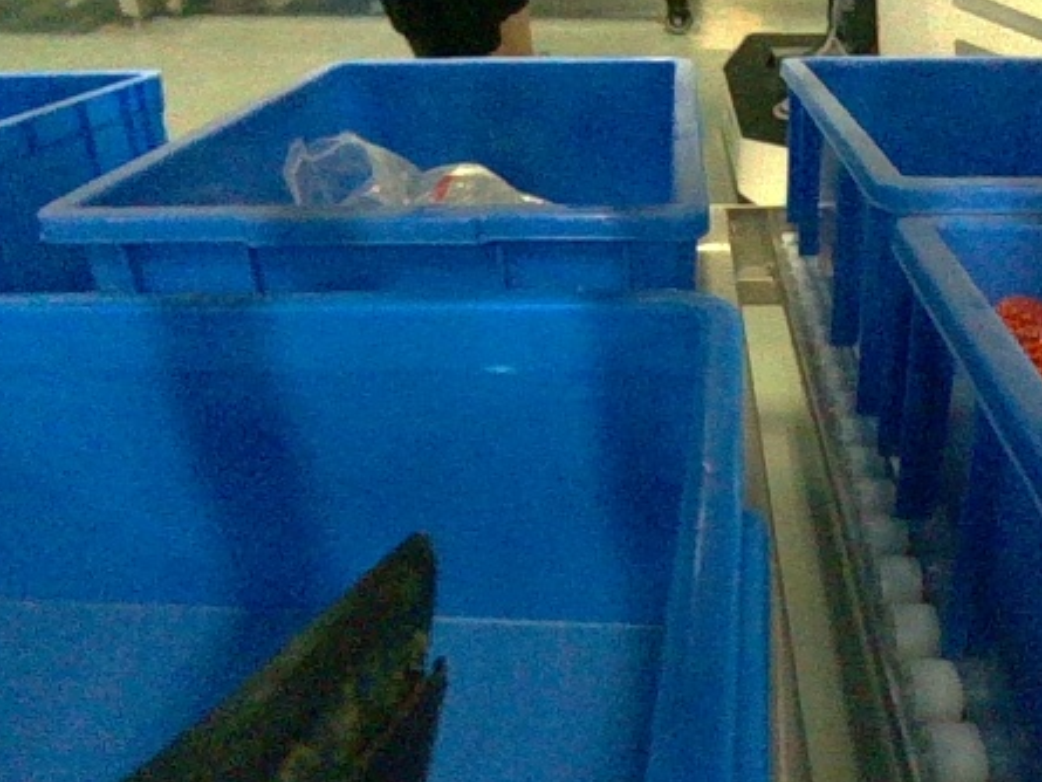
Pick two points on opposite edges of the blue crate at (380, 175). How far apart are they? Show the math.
True size ≈ 34.5 cm
Endpoints: (108, 175), (703, 175)
Size in the image = 703 - 108 = 595 px
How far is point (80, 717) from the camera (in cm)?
39.4
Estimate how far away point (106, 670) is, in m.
0.415
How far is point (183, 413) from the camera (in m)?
0.393
